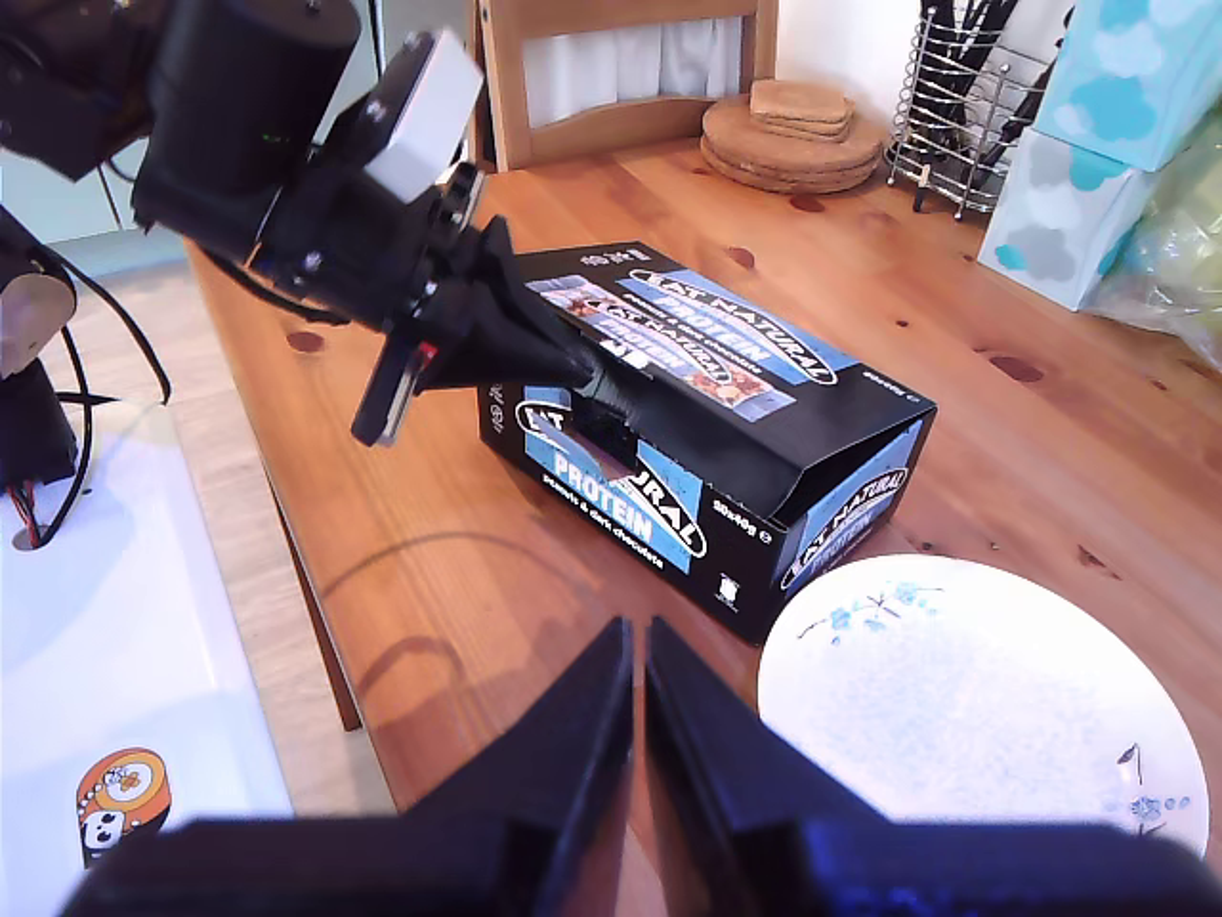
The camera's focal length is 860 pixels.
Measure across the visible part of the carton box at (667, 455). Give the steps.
Actual size: about 16.4 cm
Endpoints: (619, 543), (751, 304)
Apparent size = sqrt((751 - 619)^2 + (543 - 304)^2) = 273 px
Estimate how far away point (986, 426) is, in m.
0.598
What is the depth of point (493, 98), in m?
0.843
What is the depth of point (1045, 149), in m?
0.681
